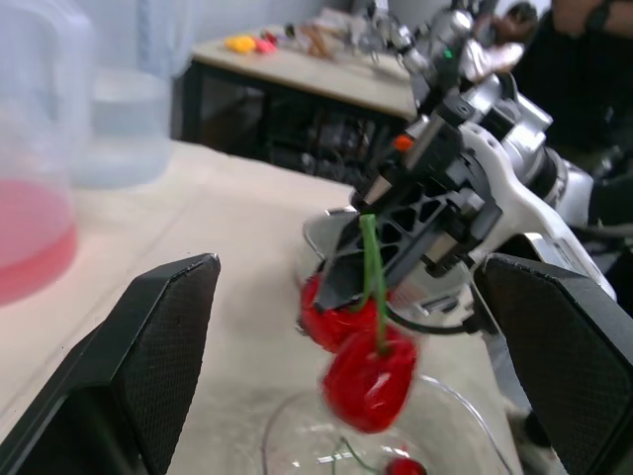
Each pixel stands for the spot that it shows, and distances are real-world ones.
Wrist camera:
The distance from pixel (45, 360) to pixel (170, 236) is 192 millimeters.
Of the pair pixel (333, 285) and pixel (45, 360), the one farther out is pixel (45, 360).
From the lens, pixel (170, 236) is about 465 millimeters away.
